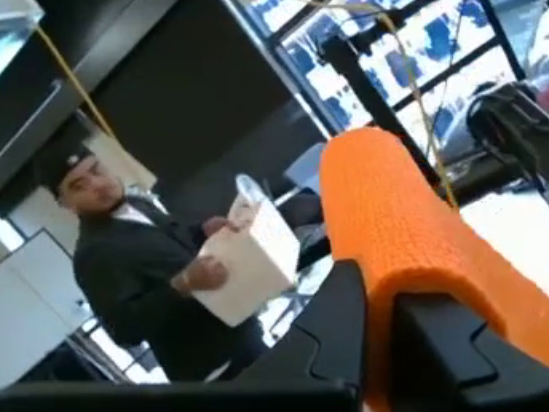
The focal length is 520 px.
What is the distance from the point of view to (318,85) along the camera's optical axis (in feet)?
11.16

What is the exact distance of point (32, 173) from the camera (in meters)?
4.50

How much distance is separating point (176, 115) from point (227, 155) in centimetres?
47.8

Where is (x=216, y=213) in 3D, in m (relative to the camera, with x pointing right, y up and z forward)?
(-0.430, -0.054, 3.990)

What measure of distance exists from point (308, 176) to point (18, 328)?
2812mm

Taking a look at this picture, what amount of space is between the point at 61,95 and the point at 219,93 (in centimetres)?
130.7

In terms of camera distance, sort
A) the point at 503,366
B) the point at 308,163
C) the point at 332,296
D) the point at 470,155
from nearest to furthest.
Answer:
the point at 503,366 < the point at 332,296 < the point at 470,155 < the point at 308,163

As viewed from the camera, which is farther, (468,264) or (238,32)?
(238,32)

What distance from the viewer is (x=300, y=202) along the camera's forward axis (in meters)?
2.47

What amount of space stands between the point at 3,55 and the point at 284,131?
2014 millimetres

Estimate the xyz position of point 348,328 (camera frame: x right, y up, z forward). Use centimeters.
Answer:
(1.1, -1.8, 7.4)

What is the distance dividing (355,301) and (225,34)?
3632 millimetres

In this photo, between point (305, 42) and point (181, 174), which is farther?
point (181, 174)

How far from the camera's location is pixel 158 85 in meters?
3.81

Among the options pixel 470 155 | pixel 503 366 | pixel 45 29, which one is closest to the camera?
pixel 503 366

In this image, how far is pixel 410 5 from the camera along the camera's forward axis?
1.10 m

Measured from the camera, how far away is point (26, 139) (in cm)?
436.0

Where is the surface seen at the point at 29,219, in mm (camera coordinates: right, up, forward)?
(-2095, -116, 4652)

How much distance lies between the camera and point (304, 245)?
2.27 metres

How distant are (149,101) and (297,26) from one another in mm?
1252

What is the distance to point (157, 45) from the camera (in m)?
3.71

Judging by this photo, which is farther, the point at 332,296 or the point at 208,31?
the point at 208,31

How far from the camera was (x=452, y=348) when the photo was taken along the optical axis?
0.07 meters
